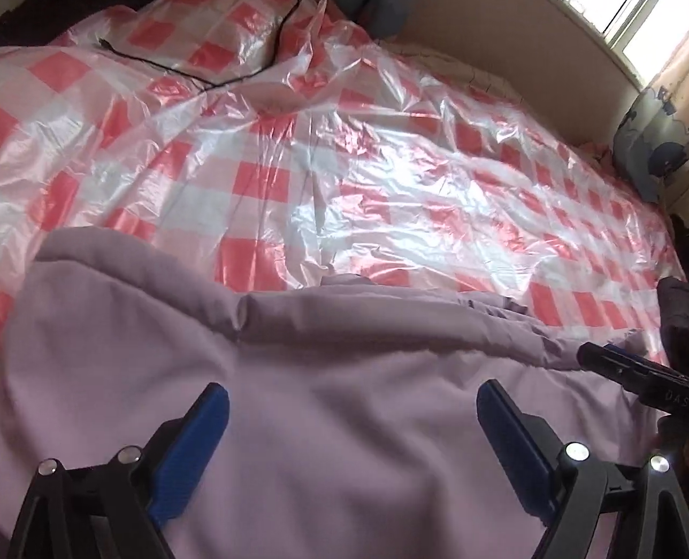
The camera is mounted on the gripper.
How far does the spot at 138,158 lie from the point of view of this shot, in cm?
25.8 centimetres.
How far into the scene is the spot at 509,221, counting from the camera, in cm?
48.2 centimetres.
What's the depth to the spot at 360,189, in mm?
378 millimetres.
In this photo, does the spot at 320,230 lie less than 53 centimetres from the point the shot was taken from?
Yes.
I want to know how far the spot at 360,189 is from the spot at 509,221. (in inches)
10.5 inches.
